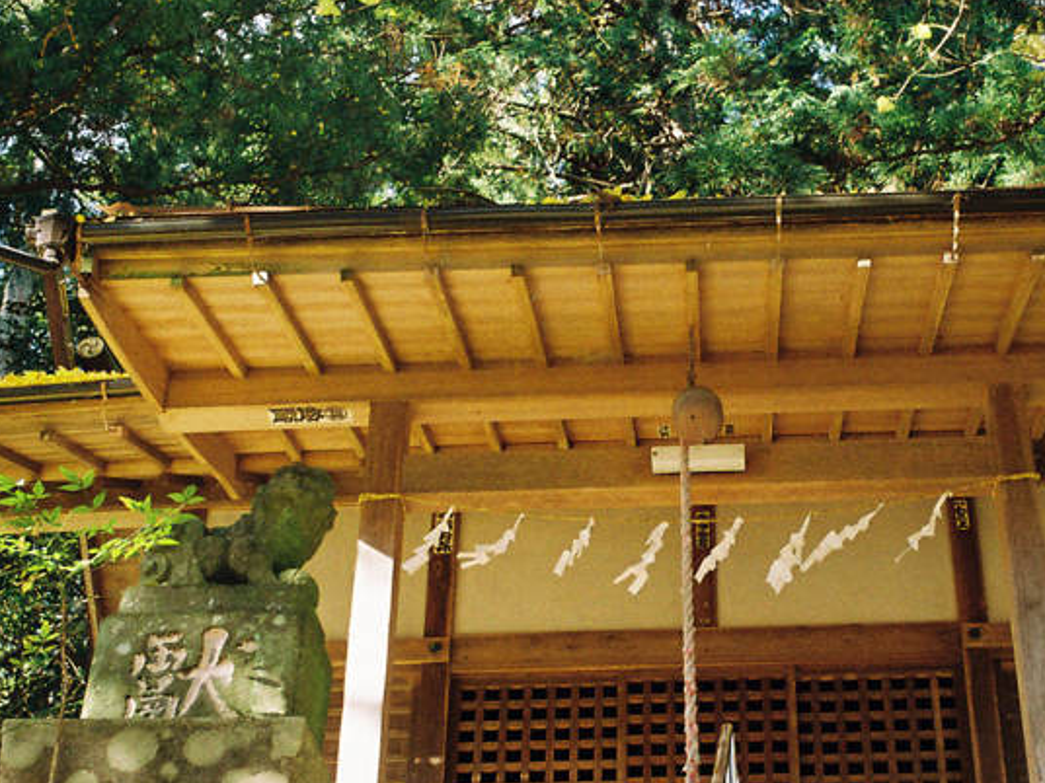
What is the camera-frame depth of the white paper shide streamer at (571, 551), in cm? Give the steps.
Edges: (595, 522), (555, 574)
Real span parallel to the image plane ≈ 40.4 cm
Apparent span = √((595 - 555)² + (574 - 522)²) = 66 px
Focal length ≈ 1350 px
Depth = focal length · real span / apparent span = 1350 · 40.4 / 66 = 826.4 cm
